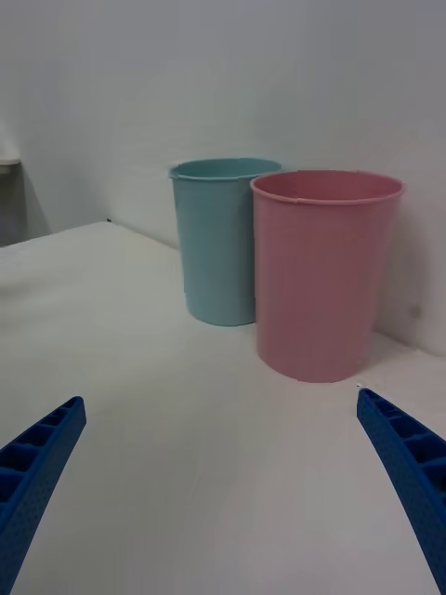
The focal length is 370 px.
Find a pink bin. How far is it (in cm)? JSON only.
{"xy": [320, 255], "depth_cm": 36.4}
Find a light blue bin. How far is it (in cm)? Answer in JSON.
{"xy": [214, 209], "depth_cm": 46.9}
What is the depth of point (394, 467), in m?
0.11
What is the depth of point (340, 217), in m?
0.34
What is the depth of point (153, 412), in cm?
41.1
